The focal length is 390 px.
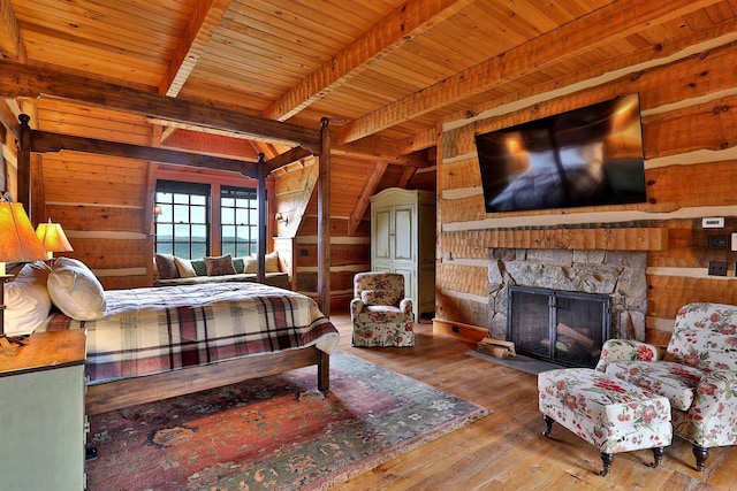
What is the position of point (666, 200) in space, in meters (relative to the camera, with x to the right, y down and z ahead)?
(2.38, -0.36, 3.10)

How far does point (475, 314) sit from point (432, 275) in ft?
4.91

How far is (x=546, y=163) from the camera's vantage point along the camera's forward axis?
12.3 feet

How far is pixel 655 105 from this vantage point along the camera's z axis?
312 centimetres

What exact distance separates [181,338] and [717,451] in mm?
3333

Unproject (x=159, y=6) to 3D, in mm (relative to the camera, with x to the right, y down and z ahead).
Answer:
(-1454, -1666, 2691)

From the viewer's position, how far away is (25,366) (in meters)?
1.50

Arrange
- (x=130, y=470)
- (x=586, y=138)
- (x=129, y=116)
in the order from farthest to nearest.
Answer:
(x=129, y=116), (x=586, y=138), (x=130, y=470)

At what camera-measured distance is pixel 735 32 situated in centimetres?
272

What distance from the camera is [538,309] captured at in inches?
157

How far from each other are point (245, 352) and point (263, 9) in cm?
240

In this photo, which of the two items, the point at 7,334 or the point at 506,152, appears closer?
the point at 7,334

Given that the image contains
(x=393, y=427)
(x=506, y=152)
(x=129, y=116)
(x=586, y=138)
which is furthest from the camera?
(x=129, y=116)

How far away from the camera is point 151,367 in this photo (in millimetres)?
2389

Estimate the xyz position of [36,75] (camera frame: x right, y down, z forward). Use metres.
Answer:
(-2.04, -1.05, 2.37)

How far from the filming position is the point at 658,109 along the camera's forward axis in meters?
3.12

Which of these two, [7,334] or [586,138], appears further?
[586,138]

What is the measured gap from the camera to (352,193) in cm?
673

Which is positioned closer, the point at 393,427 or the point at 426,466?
the point at 426,466

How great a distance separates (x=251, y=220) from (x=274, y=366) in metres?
5.05

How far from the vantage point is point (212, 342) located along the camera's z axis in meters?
2.60

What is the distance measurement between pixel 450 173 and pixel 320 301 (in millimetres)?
2477

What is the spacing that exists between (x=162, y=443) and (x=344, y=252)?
515 centimetres
